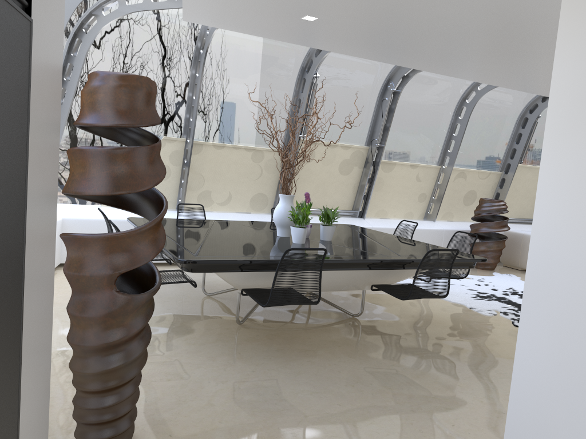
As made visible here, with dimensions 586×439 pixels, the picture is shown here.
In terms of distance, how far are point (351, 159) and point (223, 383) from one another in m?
5.45

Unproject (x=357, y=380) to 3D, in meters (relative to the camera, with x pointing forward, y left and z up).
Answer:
(3.62, -0.46, -1.15)

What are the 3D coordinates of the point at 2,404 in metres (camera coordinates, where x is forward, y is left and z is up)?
(1.33, 0.76, -0.49)

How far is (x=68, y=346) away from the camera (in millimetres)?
3801

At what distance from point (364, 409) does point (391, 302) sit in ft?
9.41

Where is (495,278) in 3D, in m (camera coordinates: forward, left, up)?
(8.00, -3.19, -0.93)

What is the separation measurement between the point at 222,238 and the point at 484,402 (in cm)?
259

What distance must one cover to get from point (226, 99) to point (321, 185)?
2118mm

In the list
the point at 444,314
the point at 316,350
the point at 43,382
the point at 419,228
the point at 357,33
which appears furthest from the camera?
the point at 419,228

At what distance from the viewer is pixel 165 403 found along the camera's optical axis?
303cm

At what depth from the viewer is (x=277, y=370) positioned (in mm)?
3683

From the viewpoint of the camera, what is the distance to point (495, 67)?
6220 millimetres

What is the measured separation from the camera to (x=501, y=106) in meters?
9.07

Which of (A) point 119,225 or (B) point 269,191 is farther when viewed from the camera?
(B) point 269,191

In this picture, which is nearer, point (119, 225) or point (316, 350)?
point (316, 350)

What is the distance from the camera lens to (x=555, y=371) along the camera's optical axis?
7.23ft

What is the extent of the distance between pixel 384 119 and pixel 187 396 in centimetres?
582

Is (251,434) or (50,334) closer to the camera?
(50,334)

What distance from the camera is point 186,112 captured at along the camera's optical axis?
6.88m

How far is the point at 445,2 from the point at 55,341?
4067mm

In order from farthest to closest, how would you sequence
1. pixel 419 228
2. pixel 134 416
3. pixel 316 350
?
pixel 419 228
pixel 316 350
pixel 134 416

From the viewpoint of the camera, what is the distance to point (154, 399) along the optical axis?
3080 millimetres

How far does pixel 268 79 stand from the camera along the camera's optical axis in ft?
23.6
